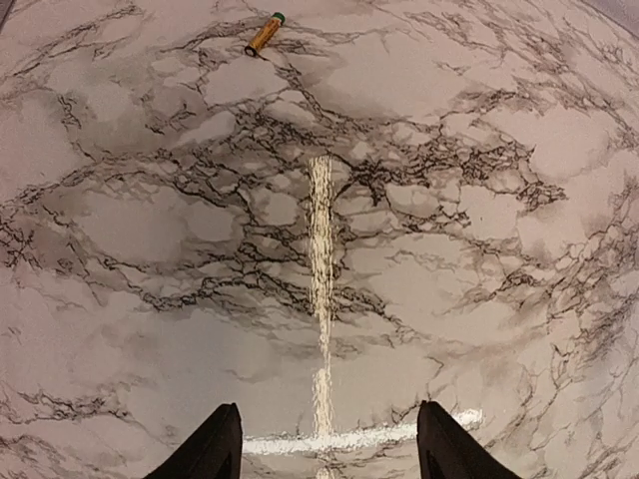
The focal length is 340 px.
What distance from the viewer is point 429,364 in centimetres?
21.7

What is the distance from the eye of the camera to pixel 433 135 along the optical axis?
23.3 centimetres

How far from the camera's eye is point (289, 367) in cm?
20.1

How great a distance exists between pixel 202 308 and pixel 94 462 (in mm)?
153

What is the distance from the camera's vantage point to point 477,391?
221mm

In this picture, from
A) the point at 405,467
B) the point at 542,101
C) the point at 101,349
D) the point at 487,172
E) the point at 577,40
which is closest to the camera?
the point at 101,349

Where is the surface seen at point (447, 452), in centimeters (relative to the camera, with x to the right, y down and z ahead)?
(2.9, 4.9, 6.6)

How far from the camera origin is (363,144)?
222 mm

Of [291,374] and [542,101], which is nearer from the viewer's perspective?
[291,374]

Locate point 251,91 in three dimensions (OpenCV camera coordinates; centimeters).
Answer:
(-5.2, -10.7, 21.3)

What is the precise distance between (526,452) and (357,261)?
0.236 meters

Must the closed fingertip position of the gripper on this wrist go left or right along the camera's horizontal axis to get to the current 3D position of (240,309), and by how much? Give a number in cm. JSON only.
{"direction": "left", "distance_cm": 5.3}

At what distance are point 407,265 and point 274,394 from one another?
12.1 cm

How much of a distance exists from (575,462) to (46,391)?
0.484 meters

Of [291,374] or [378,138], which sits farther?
[378,138]

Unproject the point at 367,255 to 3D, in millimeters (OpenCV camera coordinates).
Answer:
(27, 6, 216)

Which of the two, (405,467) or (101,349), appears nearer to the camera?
(101,349)

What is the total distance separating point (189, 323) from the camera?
194 mm

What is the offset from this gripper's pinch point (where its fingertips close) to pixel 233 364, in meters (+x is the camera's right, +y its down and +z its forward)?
(-0.059, 0.020, 0.103)

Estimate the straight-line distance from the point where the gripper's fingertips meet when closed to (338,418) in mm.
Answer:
126

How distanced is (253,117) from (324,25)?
10.1cm

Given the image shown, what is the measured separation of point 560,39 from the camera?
0.280 m

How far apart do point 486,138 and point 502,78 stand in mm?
74

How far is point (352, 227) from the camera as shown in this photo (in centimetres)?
21.6

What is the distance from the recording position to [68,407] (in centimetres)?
17.2

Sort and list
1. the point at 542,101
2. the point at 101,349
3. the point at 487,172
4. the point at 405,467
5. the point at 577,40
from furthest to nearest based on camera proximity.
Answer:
the point at 577,40, the point at 542,101, the point at 487,172, the point at 405,467, the point at 101,349

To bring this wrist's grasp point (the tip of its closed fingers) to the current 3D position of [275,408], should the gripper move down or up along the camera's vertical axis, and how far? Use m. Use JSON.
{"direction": "down", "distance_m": 0.051}
